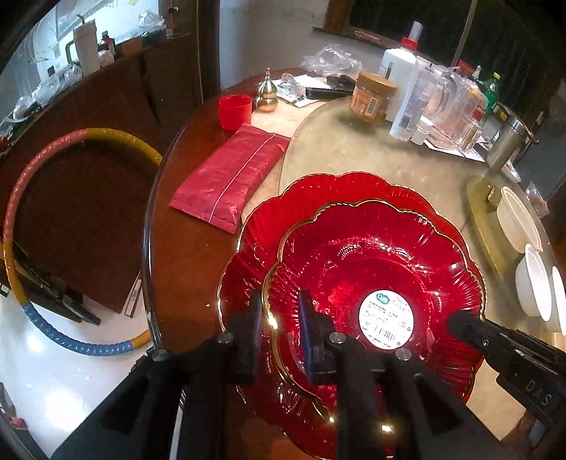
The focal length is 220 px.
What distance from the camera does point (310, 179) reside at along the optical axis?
0.155m

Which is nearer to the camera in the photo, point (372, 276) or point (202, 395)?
point (202, 395)

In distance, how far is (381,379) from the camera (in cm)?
6.5

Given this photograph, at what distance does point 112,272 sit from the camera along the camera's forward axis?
30.19 inches

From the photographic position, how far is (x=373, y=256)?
0.163 meters

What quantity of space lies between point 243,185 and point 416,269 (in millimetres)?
192

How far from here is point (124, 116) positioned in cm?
65.4

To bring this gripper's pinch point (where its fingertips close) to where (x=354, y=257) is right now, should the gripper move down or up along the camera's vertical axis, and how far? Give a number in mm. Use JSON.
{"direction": "up", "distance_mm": 21}

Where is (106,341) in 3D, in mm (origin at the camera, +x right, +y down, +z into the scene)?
(-848, 498, 719)

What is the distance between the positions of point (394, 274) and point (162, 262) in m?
0.214

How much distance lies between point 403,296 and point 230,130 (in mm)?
323

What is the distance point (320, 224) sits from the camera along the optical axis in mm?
152

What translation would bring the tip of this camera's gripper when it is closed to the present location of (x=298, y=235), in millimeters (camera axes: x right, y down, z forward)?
(12, -37, 13)

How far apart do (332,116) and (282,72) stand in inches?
11.23

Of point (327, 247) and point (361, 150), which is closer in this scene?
point (327, 247)

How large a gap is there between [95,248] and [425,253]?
1.019 m

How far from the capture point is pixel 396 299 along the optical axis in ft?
0.480

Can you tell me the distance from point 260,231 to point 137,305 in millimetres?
1032

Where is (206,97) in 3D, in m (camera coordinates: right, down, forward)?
(-0.553, -1.058, 1.309)

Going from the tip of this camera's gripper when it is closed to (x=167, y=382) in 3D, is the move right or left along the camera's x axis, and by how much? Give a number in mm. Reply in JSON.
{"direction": "left", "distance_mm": 38}

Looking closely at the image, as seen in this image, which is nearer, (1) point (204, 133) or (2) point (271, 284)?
(2) point (271, 284)

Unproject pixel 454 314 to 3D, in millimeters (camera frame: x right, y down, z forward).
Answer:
(127, 55, 115)

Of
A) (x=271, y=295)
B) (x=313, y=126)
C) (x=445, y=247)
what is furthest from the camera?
(x=313, y=126)

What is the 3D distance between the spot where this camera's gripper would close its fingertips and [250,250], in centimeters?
3.3

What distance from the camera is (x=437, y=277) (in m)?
0.150

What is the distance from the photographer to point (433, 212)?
0.155m

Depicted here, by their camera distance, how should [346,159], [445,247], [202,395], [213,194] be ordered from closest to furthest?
[202,395] < [445,247] < [213,194] < [346,159]
